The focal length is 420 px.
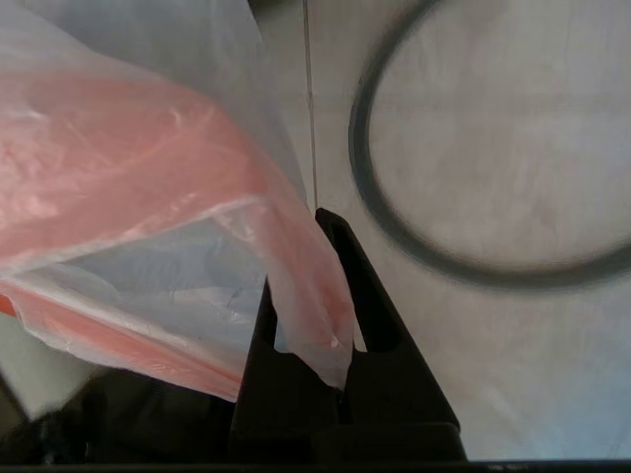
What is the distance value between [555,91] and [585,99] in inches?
0.72

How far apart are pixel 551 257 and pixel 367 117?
184 mm

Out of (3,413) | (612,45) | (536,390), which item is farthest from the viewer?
(3,413)

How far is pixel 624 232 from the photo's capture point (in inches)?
12.65

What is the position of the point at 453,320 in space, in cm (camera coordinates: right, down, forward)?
(13.0, 8.0, 41.1)

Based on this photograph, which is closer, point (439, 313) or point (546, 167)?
point (546, 167)

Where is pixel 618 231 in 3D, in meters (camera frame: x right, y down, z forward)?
(0.220, -0.004, 0.323)

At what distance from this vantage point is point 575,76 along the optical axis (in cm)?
27.5

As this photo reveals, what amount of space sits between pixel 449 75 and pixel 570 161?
0.103 meters

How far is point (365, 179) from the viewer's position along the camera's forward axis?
0.349 meters

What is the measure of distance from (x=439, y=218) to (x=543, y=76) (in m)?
0.124

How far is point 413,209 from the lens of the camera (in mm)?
356

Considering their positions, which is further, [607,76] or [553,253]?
[553,253]

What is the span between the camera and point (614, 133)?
0.287m

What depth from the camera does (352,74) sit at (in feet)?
1.008

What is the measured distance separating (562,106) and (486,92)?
0.048m

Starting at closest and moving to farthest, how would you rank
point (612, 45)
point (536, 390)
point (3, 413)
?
point (612, 45) → point (536, 390) → point (3, 413)

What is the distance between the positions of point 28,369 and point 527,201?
2.819 ft

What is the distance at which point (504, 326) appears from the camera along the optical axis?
39.9 cm

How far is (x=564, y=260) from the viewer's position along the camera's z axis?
0.347 m

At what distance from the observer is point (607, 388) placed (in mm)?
407

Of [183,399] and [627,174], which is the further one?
[183,399]

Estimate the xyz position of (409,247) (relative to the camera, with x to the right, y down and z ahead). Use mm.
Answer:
(82, 10, 377)
